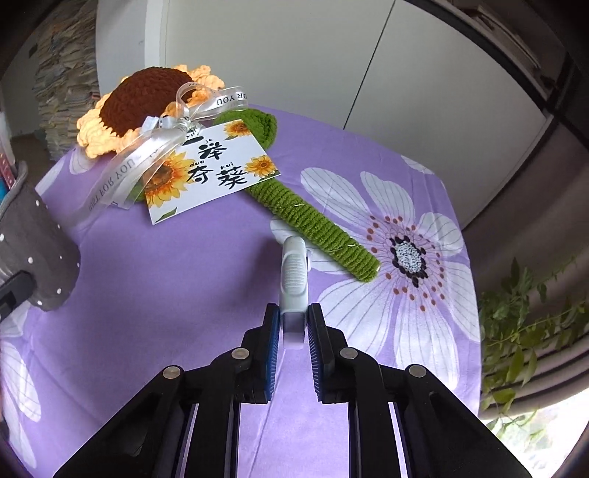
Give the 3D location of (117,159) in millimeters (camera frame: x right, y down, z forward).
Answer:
(-135, -71, 125)

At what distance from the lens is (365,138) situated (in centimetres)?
31.6

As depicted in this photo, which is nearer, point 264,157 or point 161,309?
point 161,309

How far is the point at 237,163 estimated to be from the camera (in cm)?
17.5

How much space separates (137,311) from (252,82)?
1.797 feet

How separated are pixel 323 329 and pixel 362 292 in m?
0.09

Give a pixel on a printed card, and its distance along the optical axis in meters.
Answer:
(210, 169), 0.169 meters

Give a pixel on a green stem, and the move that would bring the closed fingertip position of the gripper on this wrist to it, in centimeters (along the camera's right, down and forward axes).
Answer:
(313, 221), offset (1.5, -5.9, 4.0)

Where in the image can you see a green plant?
[523, 324]

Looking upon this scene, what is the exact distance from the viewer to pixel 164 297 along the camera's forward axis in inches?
5.30

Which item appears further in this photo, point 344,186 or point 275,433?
point 344,186

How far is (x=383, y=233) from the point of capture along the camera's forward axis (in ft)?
0.68

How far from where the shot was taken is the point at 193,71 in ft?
0.75

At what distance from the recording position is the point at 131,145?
129 millimetres

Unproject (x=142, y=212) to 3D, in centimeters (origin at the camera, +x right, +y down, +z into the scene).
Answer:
(-13.0, -3.4, 16.4)

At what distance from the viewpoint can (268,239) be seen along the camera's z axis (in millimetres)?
178

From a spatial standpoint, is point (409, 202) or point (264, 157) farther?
point (409, 202)

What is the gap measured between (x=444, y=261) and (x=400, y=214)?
74 mm

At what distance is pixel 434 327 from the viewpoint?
16.6 cm

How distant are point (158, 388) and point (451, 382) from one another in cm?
21.5
